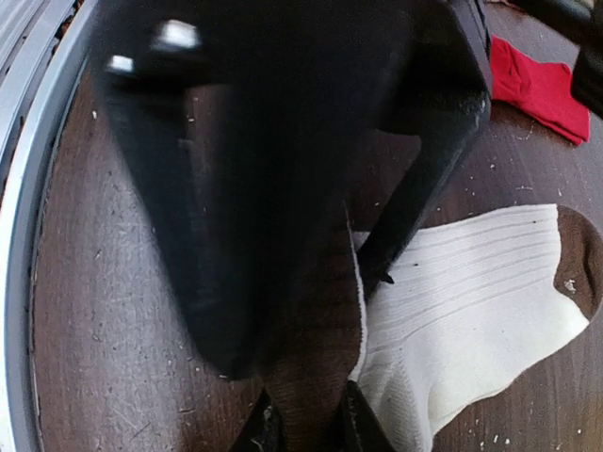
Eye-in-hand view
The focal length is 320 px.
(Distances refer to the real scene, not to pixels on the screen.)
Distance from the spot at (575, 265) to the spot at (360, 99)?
Around 0.189 m.

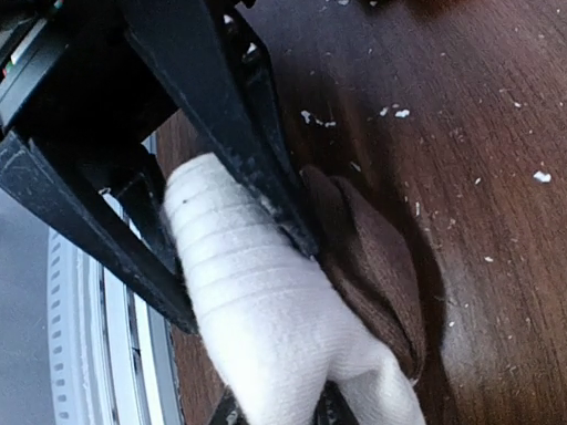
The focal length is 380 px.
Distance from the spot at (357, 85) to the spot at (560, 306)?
Around 0.100 m.

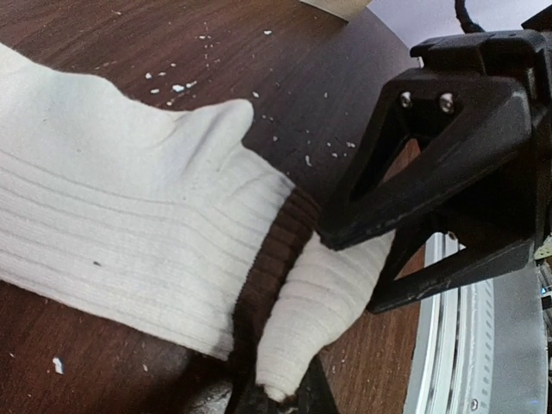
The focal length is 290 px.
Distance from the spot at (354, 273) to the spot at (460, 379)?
Around 0.160 m.

